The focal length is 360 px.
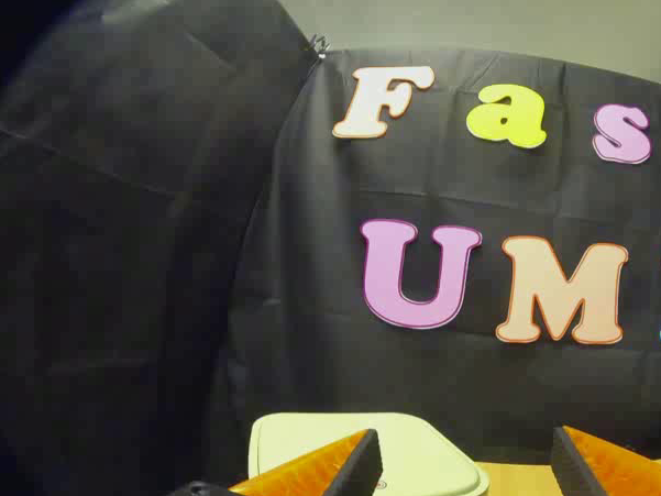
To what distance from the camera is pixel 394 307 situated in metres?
0.792

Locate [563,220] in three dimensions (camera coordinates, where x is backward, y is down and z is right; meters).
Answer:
(-0.666, -0.083, 0.526)

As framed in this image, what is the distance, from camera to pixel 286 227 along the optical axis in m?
0.945

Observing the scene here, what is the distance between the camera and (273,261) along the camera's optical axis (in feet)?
3.053

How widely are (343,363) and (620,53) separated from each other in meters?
2.152

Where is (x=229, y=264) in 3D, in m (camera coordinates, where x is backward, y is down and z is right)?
(-0.913, 0.043, -0.278)

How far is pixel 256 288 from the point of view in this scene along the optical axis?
0.933m

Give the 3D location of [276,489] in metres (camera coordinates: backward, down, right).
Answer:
(-0.094, 0.091, -0.030)

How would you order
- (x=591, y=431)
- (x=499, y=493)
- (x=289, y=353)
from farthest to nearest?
(x=289, y=353)
(x=591, y=431)
(x=499, y=493)

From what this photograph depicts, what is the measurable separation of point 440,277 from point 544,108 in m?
0.591

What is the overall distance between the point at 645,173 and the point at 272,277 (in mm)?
1029

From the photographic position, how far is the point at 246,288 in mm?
940

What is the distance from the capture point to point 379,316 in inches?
31.62

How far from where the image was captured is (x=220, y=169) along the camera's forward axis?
2.733 feet

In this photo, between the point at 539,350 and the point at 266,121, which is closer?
the point at 539,350

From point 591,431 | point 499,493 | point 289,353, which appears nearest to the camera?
point 499,493

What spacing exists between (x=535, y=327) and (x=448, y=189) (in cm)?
42.7

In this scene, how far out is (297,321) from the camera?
88.5 centimetres

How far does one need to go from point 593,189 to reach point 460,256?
1.267ft

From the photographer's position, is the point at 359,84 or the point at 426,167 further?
the point at 359,84

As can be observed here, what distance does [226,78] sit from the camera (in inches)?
30.00

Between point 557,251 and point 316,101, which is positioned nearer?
point 557,251

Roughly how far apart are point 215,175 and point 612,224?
3.191 ft
